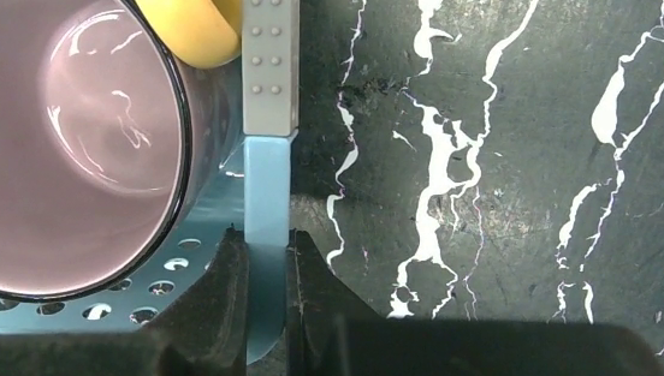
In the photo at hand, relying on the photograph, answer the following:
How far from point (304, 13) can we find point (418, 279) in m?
0.12

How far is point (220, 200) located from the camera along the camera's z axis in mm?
207

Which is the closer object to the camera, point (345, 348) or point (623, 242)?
point (345, 348)

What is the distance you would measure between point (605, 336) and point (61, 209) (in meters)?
0.15

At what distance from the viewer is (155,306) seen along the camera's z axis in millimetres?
153

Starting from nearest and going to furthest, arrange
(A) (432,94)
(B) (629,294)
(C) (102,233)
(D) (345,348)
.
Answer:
(D) (345,348) < (C) (102,233) < (A) (432,94) < (B) (629,294)

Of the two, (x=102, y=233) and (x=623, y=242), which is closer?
(x=102, y=233)

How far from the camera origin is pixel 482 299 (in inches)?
8.69

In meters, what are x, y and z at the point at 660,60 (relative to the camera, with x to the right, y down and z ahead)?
(0.112, -0.044, 0.189)

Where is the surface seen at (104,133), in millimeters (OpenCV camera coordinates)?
(-77, -18, 170)

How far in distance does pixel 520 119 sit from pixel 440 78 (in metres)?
0.03

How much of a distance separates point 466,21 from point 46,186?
15.2cm

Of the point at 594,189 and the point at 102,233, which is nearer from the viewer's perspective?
the point at 102,233

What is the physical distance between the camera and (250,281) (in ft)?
0.39

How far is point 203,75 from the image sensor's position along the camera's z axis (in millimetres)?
130

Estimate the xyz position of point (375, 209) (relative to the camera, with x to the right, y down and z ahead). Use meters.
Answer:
(0.017, 0.008, 0.211)

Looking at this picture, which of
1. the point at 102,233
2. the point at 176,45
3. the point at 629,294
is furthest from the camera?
the point at 629,294

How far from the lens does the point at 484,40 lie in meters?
0.19

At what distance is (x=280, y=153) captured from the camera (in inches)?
4.72

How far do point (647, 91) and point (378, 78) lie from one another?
93mm

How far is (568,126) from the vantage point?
197 mm

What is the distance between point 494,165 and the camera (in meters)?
0.20

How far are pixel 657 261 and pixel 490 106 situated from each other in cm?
8.9
